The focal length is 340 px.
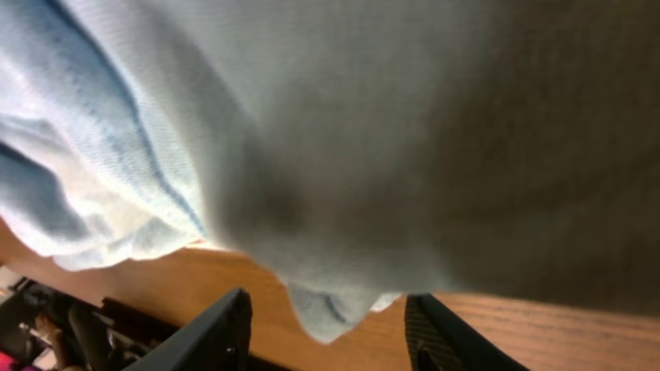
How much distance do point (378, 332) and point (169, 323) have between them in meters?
0.279

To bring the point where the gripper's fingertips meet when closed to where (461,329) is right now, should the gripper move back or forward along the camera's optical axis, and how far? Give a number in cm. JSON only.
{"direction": "back", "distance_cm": 2.7}

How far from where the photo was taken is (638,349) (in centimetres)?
10.5

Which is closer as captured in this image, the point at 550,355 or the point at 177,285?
the point at 550,355

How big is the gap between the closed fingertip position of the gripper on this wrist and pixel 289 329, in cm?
13.9

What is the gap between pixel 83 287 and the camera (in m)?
0.431

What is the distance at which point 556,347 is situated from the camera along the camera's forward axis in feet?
0.395

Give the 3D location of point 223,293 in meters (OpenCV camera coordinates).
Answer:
(-0.070, 0.074, 0.225)

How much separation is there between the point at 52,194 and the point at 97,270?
20.8cm

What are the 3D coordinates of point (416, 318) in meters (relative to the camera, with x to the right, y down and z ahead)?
(0.023, 0.035, 0.086)

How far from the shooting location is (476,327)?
0.132 metres

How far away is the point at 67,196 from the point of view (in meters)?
0.159

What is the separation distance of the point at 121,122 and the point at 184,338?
0.046 m

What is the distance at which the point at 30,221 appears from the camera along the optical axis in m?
0.161

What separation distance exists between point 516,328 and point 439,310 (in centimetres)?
6.8

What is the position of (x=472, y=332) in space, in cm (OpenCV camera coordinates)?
(2.9, 3.0, 6.7)

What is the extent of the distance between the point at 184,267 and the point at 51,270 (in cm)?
36.3

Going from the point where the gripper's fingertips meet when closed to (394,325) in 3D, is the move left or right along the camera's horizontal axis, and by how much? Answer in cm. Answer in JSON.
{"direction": "right", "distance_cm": 3.2}

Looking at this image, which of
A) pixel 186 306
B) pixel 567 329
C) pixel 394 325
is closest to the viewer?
pixel 567 329

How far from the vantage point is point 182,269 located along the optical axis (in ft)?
0.739

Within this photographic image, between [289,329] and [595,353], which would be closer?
[595,353]

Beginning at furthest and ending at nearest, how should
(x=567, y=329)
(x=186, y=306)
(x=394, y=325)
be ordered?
(x=186, y=306), (x=394, y=325), (x=567, y=329)

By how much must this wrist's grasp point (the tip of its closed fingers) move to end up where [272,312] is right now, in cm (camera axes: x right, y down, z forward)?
(-3.4, 4.6, 11.6)

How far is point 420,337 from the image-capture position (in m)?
0.082

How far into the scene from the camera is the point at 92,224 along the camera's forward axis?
0.156 metres

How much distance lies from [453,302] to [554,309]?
1.30 inches

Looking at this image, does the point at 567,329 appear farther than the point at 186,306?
No
